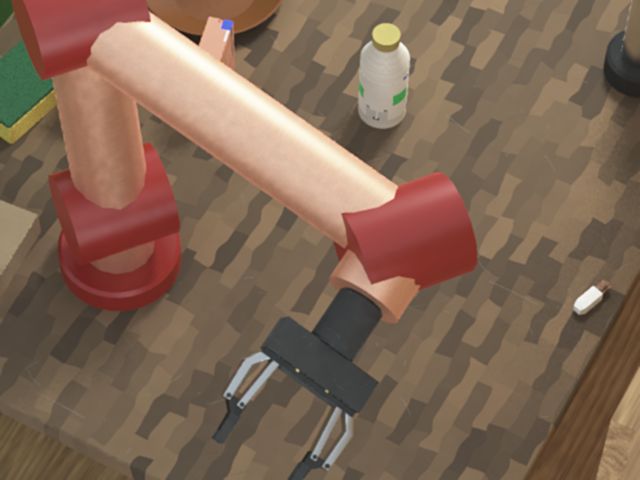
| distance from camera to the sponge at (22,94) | 2.48 meters |
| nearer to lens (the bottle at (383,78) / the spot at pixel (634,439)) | The spot at pixel (634,439) |
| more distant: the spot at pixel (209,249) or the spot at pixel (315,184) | The spot at pixel (209,249) |
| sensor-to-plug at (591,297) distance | 2.37 meters |
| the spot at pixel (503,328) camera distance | 2.36 meters |
